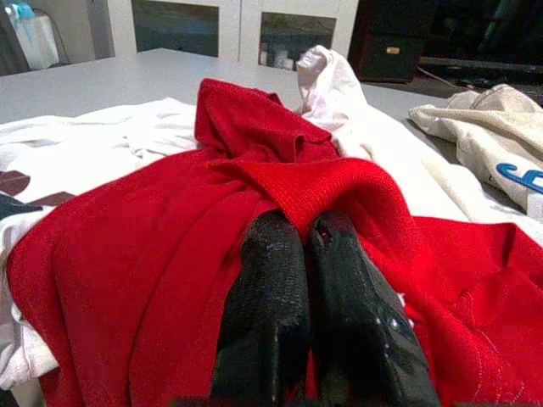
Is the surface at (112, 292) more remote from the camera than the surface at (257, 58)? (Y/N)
N
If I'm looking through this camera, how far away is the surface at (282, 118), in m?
I'd say 0.311 metres.
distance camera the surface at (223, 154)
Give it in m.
Depth: 0.307 metres.
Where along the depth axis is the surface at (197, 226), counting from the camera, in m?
I'd say 0.179 metres.
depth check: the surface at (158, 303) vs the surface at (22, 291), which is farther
The surface at (22, 291) is more distant.
